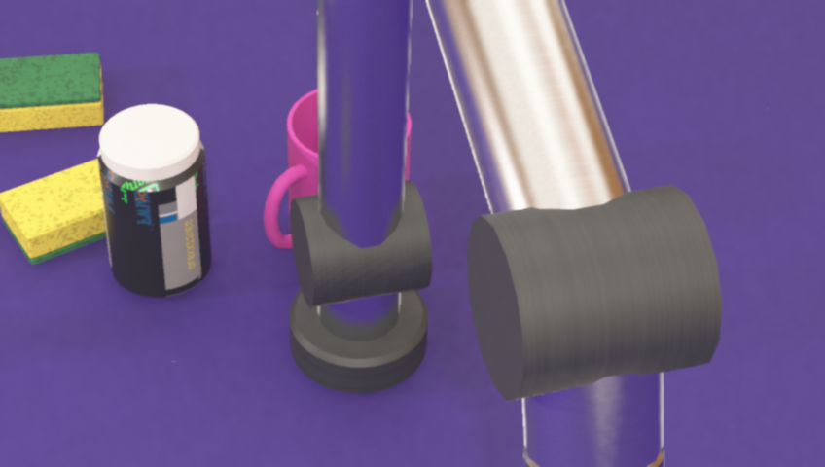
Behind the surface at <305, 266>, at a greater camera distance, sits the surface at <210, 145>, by 9.5 inches.
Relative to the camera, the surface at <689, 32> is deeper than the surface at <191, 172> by 12.8 inches.
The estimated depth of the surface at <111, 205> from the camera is 47.3 inches.
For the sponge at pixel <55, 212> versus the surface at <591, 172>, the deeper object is the sponge at pixel <55, 212>.
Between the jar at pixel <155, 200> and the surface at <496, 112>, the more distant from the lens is the jar at pixel <155, 200>.
